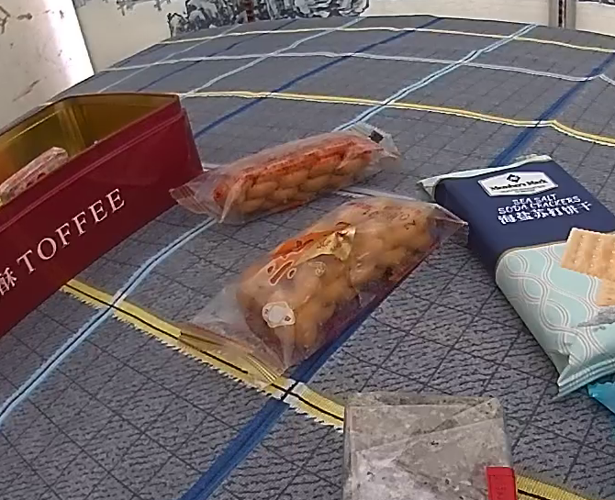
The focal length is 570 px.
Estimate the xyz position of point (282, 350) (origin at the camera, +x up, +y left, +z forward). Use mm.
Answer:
(-29, 8, 167)

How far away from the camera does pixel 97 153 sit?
258mm

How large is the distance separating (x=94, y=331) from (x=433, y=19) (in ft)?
1.72

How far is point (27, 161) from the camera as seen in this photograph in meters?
0.39

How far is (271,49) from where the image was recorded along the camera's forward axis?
58.3 centimetres

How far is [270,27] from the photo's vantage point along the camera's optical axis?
71.2 centimetres

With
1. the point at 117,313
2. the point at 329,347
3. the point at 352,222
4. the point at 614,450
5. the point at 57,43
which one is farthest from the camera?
the point at 57,43

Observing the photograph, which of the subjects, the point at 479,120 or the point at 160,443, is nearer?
the point at 160,443

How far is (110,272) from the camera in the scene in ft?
0.84

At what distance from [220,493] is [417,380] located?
66 mm

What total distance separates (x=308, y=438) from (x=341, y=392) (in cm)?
1.8

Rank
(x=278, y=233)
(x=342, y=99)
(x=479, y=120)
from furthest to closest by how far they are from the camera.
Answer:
(x=342, y=99), (x=479, y=120), (x=278, y=233)

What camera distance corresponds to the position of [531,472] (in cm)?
12.6

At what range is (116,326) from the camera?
0.22 meters

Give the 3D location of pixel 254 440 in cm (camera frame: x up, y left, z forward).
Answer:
(-5.4, 1.6, 15.5)

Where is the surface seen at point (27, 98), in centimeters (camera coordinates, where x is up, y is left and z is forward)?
(38.0, 65.8, 117.4)

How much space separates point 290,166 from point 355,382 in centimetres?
12.0

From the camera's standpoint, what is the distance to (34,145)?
39.2 cm

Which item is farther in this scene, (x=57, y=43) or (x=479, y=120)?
(x=57, y=43)

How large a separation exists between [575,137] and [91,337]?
26.0 centimetres

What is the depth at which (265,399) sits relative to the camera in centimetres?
16.8

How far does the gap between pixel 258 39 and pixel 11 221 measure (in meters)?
0.49

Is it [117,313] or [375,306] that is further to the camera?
[117,313]
